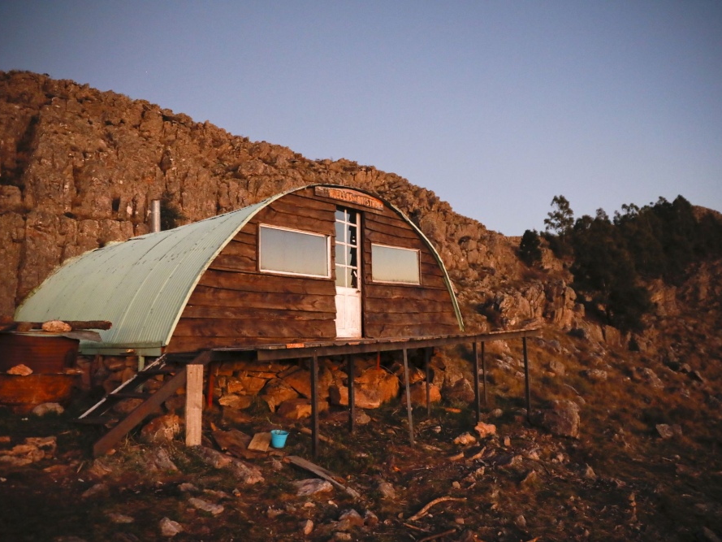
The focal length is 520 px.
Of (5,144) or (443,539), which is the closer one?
(443,539)

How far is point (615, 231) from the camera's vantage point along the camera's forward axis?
44.0 meters

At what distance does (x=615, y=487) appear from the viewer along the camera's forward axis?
10.1 metres

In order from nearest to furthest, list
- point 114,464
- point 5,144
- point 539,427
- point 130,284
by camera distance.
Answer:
1. point 114,464
2. point 130,284
3. point 539,427
4. point 5,144

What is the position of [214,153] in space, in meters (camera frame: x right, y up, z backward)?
(-10.37, 8.35, -36.60)

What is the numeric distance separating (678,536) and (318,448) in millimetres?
6078

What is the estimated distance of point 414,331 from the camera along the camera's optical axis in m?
14.4

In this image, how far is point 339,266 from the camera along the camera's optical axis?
12907 millimetres

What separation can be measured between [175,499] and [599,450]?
1050 centimetres

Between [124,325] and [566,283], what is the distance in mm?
33693

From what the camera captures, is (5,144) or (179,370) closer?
(179,370)

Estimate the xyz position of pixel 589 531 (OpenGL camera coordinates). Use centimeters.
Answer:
(344, -393, -777)

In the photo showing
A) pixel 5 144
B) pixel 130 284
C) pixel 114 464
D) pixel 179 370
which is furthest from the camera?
pixel 5 144

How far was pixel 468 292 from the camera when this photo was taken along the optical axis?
30.9m

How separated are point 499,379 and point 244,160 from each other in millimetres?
25094

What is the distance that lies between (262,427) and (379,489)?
10.2ft

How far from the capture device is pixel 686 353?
111 ft

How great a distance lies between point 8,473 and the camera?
252 inches

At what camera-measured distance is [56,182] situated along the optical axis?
25.9 metres

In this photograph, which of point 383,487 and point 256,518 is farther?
point 383,487

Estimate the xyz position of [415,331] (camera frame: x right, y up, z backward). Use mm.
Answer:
(1516, -1697, -14366)

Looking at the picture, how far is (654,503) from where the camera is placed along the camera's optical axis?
9.58 metres

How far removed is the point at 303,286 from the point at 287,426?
306 centimetres
